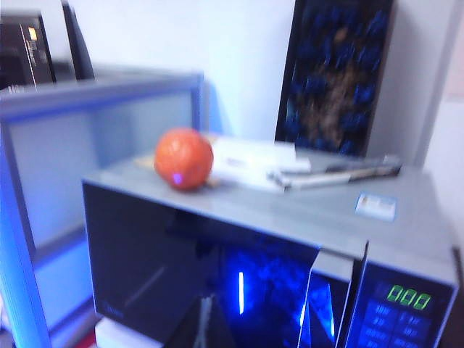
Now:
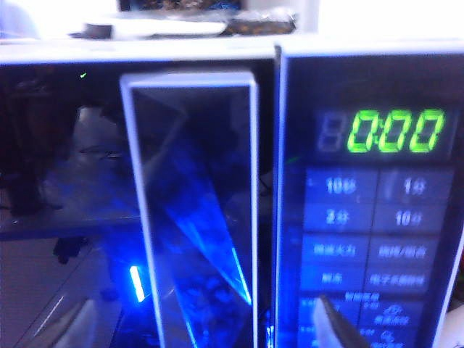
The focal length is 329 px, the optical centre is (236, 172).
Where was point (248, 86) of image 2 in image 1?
[349, 281]
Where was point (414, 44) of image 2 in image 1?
[421, 269]
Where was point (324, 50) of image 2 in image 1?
[383, 262]
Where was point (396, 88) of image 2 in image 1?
[409, 283]
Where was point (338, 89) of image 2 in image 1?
[386, 276]
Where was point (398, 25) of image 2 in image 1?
out of view
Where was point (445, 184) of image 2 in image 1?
[427, 323]
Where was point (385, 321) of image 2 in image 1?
out of view
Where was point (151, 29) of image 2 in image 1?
[308, 180]
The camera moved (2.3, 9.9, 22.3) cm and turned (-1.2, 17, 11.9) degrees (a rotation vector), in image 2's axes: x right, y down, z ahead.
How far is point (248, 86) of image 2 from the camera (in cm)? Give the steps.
Same point in image 1: (349, 281)
Lens distortion: small
Without the rotation = (349, 281) rotated by (1.2, -17, -11.9) degrees = (265, 253)
Parallax in y = 253 − 86 = 167 px
Pixels from centre = 253 − 172 = 81 px
Depth = (focal length × move down − pixels from centre × move ahead) ÷ parallax = (329 × 9.9 − 81 × 22.3) ÷ 167 = (3257.1 − 1806.3) ÷ 167 = 1450.8 ÷ 167 = 8.7 cm
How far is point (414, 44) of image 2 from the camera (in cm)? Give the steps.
Same point in image 1: (421, 269)
Lens distortion: small
Without the rotation = (421, 269) rotated by (1.2, -17, -11.9) degrees = (321, 225)
Parallax in y = 225 − 44 = 181 px
Pixels from centre = 225 − 172 = 53 px
Depth = (focal length × move down − pixels from centre × move ahead) ÷ parallax = (329 × 9.9 − 53 × 22.3) ÷ 181 = (3257.1 − 1181.9) ÷ 181 = 2075.2 ÷ 181 = 11.5 cm
